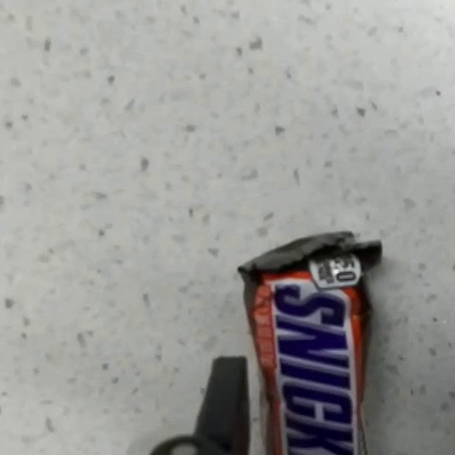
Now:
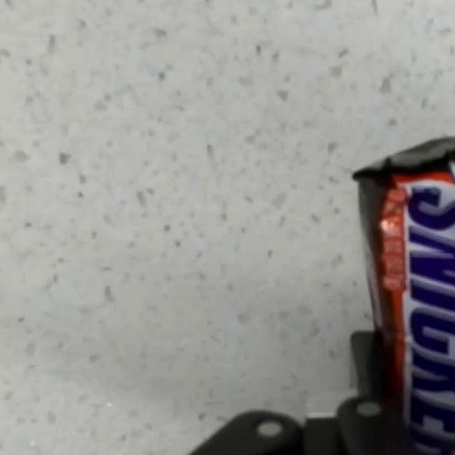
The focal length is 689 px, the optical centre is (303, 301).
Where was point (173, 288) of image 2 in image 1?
[110, 421]
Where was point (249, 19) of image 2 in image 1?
[183, 186]
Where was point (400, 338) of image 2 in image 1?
moved
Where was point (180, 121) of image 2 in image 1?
[118, 273]
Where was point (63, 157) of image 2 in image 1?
[8, 302]
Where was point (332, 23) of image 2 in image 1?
[259, 191]
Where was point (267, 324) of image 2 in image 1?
hidden
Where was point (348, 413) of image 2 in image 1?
on the gripper
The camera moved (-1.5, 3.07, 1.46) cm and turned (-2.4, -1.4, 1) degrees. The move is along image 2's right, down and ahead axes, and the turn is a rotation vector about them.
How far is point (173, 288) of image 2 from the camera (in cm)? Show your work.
Match in image 1: (110, 421)
Lens distortion: small
Without the rotation = (110, 421) rotated by (2.4, 1.4, -1) degrees = (131, 394)
Disparity in y = 394 − 288 = 106 px
Pixels from centre = 394 − 301 = 93 px
Depth = (focal length × move down − pixels from centre × move ahead) / disparity = (689 × 3.07 − 93 × 1.46) / 106 = (2115.23 − 135.78) / 106 = 1979.45 / 106 = 18.7 cm
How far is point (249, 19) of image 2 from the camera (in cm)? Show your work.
Match in image 1: (183, 186)
Lens distortion: small
Without the rotation = (183, 186) rotated by (2.4, 1.4, -1) degrees = (197, 159)
Disparity in y = 159 − 19 = 140 px
Pixels from centre = 159 − 301 = -142 px
Depth = (focal length × move down − pixels from centre × move ahead) / disparity = (689 × 3.07 − (-142) × 1.46) / 140 = (2115.23 − (-207.32)) / 140 = 2322.55 / 140 = 16.6 cm
